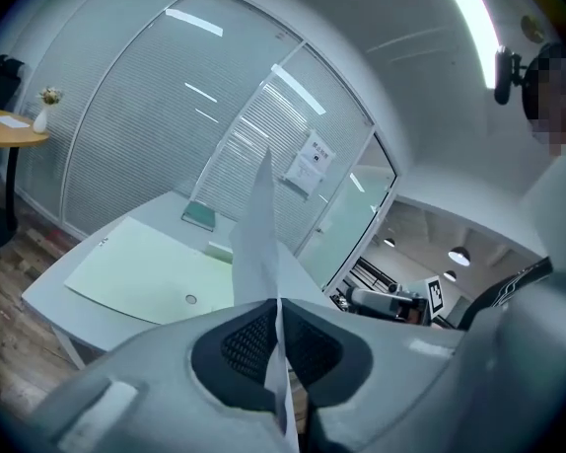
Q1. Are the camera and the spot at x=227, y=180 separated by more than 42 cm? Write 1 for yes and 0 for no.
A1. 1

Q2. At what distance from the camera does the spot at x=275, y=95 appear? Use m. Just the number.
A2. 0.916

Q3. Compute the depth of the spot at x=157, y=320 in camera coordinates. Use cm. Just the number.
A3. 20.9

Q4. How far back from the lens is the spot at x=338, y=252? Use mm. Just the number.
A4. 2189

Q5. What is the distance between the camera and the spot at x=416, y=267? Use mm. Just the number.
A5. 4263

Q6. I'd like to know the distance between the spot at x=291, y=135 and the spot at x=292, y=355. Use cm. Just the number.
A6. 130.1

